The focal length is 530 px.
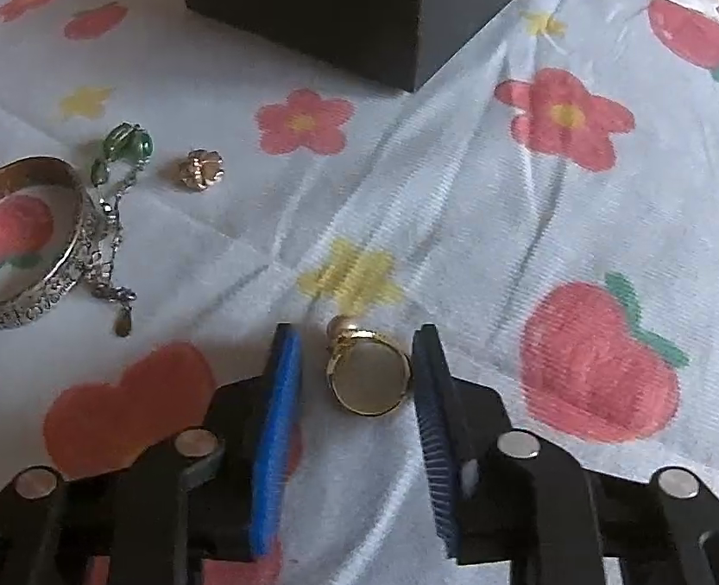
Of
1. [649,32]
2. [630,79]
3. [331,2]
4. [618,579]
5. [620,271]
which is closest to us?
[618,579]

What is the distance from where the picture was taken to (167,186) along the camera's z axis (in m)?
0.160

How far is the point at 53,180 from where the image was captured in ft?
0.523

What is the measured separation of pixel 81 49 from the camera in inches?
7.97

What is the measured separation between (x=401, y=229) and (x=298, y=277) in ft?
0.109

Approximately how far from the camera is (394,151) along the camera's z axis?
0.168m

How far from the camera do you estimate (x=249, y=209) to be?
0.155 m

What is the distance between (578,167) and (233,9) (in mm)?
153

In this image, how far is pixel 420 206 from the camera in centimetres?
15.6

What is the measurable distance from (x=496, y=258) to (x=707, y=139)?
117mm

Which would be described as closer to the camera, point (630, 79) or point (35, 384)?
point (35, 384)

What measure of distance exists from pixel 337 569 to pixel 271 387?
4.5 cm

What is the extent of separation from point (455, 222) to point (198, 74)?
11.8 centimetres

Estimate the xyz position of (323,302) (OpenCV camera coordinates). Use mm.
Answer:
(-9, 3, 140)

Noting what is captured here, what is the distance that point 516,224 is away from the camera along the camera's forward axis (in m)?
0.153

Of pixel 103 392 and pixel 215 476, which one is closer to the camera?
pixel 215 476

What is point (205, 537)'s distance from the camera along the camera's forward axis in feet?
0.223

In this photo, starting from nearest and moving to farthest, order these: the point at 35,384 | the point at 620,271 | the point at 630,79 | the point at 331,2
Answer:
the point at 35,384, the point at 620,271, the point at 331,2, the point at 630,79

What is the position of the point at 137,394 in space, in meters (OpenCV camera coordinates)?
(-0.055, 0.027, 0.125)

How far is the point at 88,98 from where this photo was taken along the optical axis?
0.184 m

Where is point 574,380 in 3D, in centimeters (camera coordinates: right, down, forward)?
(5.5, 2.4, 12.8)

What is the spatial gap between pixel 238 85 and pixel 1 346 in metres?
0.126

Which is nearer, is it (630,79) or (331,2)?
(331,2)
